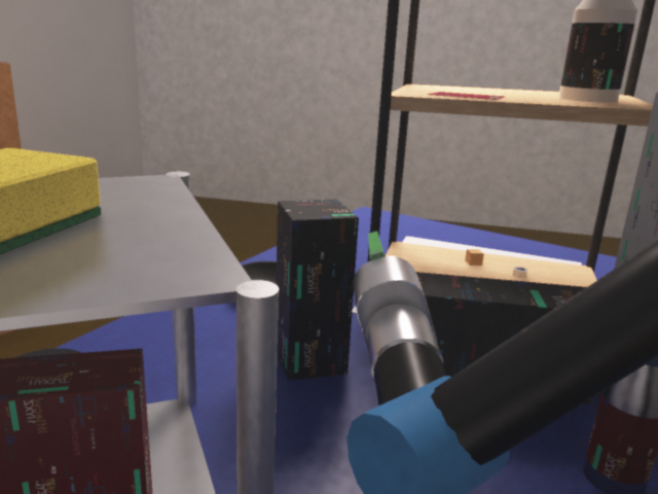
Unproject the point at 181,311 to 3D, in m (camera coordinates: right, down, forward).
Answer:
(-0.134, 0.058, 0.509)

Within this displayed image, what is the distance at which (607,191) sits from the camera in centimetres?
87.1

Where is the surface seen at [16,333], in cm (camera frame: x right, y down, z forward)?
(-135.0, 37.7, 238.9)

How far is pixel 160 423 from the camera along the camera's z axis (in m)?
0.512

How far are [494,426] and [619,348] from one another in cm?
7.0

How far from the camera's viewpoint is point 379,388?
35.4cm

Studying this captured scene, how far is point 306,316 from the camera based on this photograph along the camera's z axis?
580mm

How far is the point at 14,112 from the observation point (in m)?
2.208

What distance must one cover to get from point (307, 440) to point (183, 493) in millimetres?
122

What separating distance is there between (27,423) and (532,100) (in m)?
0.646

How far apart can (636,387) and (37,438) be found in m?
0.413

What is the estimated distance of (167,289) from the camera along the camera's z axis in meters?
0.260

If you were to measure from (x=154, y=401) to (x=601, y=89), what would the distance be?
2.046 ft

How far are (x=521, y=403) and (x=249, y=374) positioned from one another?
13.4 cm

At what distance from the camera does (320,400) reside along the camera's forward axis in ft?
1.874

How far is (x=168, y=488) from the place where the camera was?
17.31 inches

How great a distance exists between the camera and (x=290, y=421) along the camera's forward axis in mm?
537

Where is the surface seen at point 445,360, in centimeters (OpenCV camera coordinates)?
(11.8, 11.6, 59.6)
